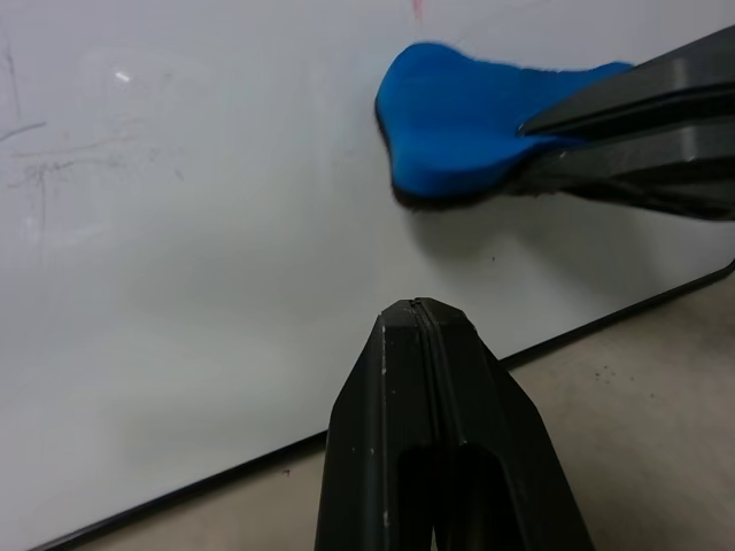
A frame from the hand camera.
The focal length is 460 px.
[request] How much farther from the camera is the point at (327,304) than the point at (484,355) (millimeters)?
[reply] 40mm
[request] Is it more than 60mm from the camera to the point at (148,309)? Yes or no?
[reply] yes
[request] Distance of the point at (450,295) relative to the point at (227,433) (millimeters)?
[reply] 67mm
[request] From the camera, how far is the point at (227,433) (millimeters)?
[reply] 106mm
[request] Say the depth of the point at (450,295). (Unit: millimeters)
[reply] 125mm
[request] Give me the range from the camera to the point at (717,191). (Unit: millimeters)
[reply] 93mm
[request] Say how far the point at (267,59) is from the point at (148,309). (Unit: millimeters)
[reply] 64mm
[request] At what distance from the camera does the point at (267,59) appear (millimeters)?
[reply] 106mm
